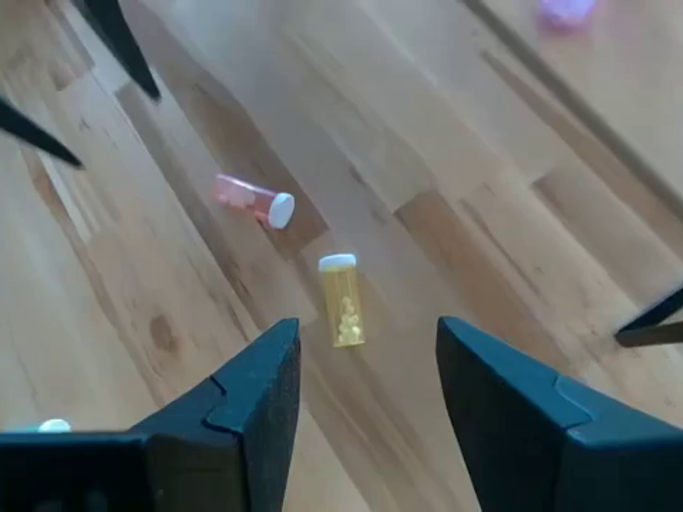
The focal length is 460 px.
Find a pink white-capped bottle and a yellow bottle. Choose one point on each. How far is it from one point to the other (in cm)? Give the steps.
Pink white-capped bottle: at (271, 205), depth ≈ 35.6 cm
Yellow bottle: at (340, 263), depth ≈ 33.8 cm
Offset across the image ≈ 7.0 cm
Depth offset = 35.6 - 33.8 = 1.8 cm
Distance = sqrt(offset across the image^2 + depth offset^2) = sqrt(7.0^2 + 1.8^2) = 7.2 cm
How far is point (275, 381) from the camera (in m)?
0.075
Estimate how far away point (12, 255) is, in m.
0.391
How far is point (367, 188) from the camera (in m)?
0.356
